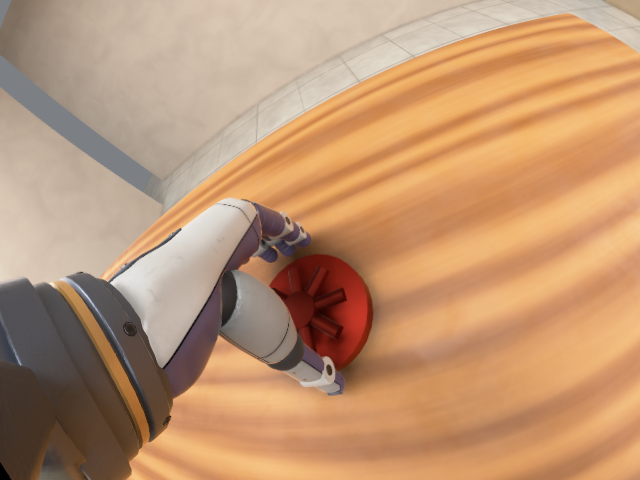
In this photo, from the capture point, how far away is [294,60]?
220.9 cm

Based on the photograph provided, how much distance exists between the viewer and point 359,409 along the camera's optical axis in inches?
5.95

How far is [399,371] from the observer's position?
151 millimetres

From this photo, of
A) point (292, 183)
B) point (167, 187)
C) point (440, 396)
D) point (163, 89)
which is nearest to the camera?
point (440, 396)

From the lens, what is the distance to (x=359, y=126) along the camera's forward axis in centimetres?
27.4

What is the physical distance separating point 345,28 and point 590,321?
280.9cm

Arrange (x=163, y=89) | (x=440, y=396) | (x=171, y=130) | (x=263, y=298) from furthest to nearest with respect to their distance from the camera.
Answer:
1. (x=171, y=130)
2. (x=163, y=89)
3. (x=440, y=396)
4. (x=263, y=298)

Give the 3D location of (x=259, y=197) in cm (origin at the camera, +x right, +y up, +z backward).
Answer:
(-7.2, 5.0, -30.6)

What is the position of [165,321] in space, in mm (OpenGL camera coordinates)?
(-44, -23, -64)

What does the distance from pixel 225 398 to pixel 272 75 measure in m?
2.807

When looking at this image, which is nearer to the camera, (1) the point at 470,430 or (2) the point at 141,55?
(1) the point at 470,430

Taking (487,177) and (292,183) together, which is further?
(292,183)

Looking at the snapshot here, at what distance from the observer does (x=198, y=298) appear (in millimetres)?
76

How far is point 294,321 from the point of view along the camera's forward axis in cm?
17.8

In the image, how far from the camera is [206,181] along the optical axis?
16.14 inches

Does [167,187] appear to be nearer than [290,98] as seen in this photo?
No

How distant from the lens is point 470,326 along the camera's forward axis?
141mm

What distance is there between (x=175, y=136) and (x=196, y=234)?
3.263 m

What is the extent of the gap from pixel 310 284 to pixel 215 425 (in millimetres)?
174

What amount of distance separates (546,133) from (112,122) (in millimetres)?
3563

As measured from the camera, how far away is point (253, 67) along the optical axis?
7.199 ft

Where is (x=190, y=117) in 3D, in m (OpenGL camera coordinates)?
(-1.441, 1.363, -2.493)

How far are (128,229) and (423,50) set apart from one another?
308.4 centimetres
